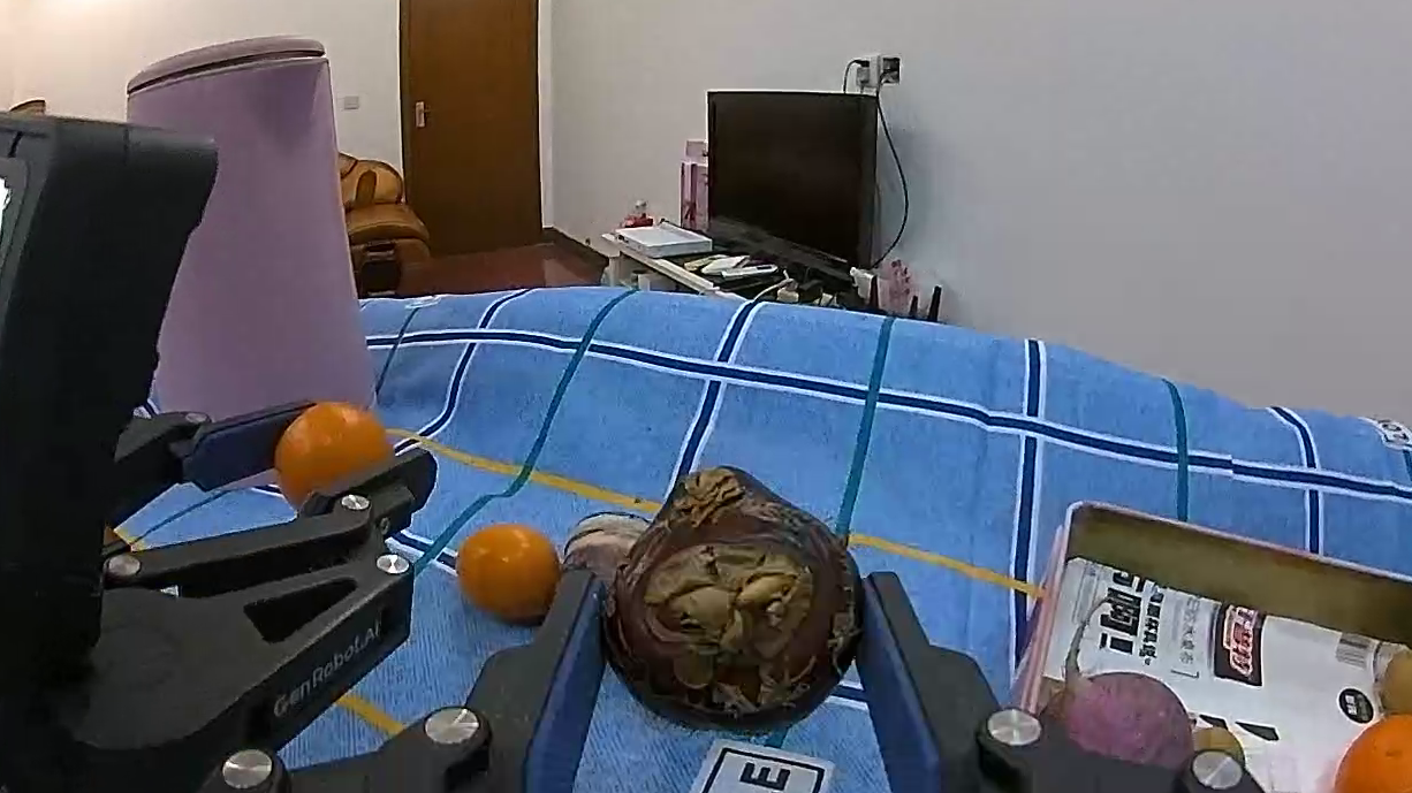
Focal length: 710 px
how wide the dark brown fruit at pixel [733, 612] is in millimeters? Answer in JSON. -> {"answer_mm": 43}
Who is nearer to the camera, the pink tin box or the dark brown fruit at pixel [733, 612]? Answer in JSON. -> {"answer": "dark brown fruit"}
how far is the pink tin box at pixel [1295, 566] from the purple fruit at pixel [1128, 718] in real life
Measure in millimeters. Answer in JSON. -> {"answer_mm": 138}
